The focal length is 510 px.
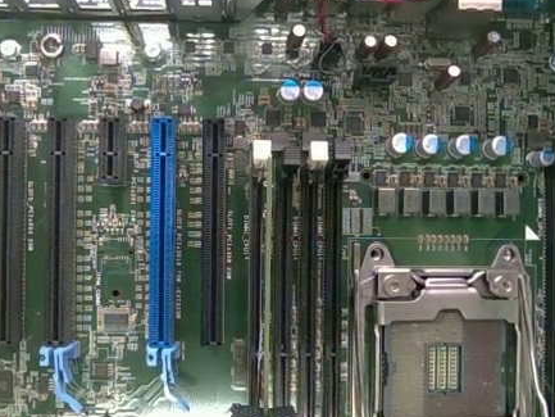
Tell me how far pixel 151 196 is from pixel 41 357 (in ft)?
0.246

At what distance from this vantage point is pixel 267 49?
0.214m

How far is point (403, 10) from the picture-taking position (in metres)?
0.211

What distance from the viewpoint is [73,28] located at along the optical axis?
0.206 meters

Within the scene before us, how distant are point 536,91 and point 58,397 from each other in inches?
9.15

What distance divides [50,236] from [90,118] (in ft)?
0.167

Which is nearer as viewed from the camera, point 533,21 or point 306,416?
point 306,416

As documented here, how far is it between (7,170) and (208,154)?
8.0 cm

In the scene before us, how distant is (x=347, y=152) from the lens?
195 mm

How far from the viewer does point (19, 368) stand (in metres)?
0.195

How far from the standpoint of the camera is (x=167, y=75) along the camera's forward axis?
0.686 ft

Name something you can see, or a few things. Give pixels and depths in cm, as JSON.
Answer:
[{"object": "ram", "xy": [269, 293], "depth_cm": 20.4}, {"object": "processor socket", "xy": [453, 363], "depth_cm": 21.1}]

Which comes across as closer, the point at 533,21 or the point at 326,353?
the point at 326,353

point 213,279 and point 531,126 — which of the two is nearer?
point 213,279

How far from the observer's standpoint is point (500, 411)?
0.212 metres

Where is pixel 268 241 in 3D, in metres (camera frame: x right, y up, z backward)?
(-0.004, -0.013, -0.203)

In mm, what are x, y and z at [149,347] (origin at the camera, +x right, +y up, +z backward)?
(-50, -54, -193)

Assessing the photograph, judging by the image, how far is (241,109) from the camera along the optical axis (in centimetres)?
21.1
